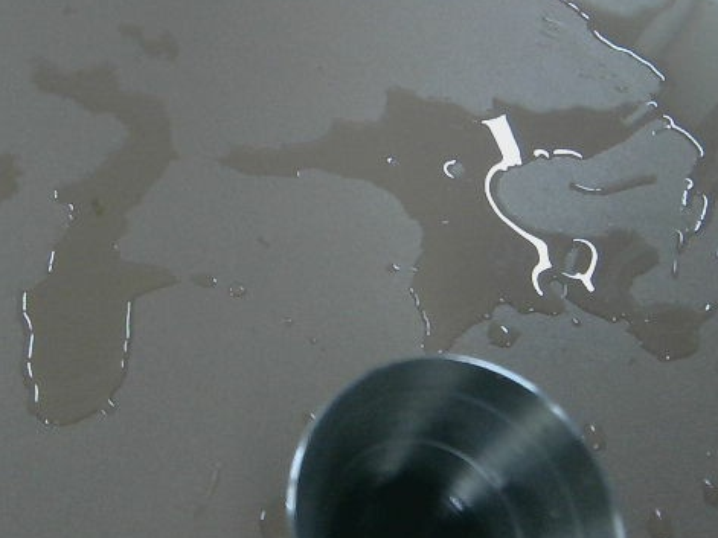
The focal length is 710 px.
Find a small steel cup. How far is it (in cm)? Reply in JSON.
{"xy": [439, 462], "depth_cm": 12.8}
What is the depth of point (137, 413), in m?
0.22
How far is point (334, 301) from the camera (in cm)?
24.7
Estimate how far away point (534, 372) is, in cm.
24.0
